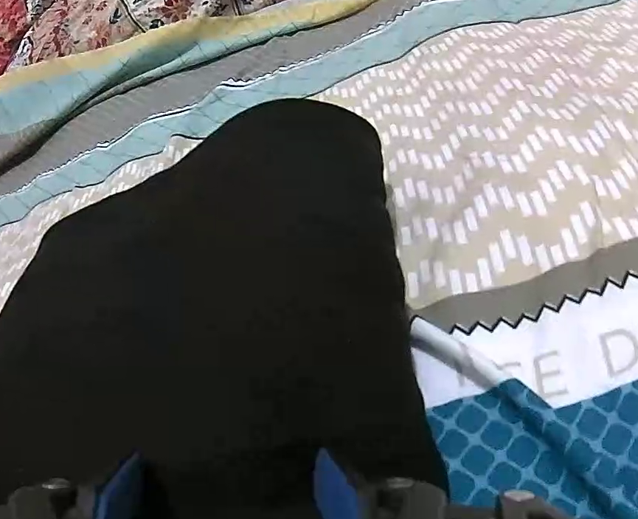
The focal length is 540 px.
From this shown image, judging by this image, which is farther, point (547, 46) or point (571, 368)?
point (547, 46)

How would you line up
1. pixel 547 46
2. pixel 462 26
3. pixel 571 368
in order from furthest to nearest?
pixel 462 26 → pixel 547 46 → pixel 571 368

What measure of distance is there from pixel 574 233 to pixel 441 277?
2.52 inches

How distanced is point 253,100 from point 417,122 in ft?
0.644

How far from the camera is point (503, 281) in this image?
0.225 m

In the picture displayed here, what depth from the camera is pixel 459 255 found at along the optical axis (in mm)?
245

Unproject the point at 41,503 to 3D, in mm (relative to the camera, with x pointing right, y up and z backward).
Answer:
(-44, -38, -74)

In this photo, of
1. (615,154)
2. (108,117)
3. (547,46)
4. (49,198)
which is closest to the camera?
(615,154)

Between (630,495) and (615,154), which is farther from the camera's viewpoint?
(615,154)

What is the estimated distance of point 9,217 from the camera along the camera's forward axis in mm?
543

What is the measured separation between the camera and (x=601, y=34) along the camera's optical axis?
349 millimetres

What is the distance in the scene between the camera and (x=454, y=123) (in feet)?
1.069

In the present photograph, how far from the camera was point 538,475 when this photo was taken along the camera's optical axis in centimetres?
15.7

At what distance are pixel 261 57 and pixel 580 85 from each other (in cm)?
35.4

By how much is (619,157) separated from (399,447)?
7.76 inches

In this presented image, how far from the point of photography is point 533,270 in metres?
0.222

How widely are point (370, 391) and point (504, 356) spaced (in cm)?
7.5

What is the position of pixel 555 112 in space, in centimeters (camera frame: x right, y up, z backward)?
(13.7, 8.6, -28.9)

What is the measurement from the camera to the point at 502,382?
179 mm

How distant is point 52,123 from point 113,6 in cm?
18.4

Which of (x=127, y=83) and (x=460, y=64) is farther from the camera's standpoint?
(x=127, y=83)

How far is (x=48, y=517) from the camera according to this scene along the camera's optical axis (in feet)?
0.228

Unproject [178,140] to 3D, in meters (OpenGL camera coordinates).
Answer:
(-0.122, 0.108, -0.474)
